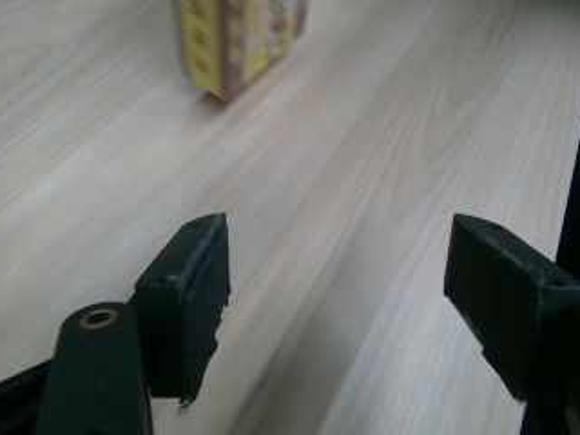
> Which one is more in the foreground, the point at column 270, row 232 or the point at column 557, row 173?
point at column 270, row 232
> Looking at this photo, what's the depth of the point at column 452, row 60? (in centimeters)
21.9
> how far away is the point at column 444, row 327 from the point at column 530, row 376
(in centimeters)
8.0
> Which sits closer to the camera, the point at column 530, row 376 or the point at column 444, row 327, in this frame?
point at column 530, row 376
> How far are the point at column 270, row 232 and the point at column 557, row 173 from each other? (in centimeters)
15.0
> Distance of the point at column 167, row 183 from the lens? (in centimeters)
15.3
